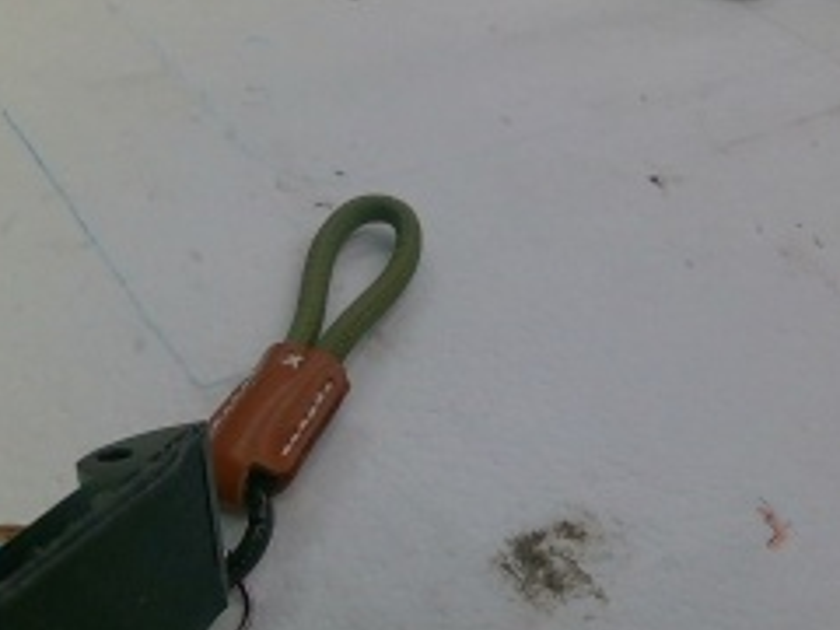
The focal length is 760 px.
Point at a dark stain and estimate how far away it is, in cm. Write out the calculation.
Location: (540, 558)
Edges: (543, 526), (557, 602)
Span in pixels = √((557 - 543)² + (602 - 526)²) = 77 px
Real span ≈ 1.7 cm
Distance from the camera = focal length × real span / span in pixels = 760 × 1.7 / 77 = 16.8 cm
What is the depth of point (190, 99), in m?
0.25
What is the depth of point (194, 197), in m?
0.22
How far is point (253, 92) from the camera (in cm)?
25.8
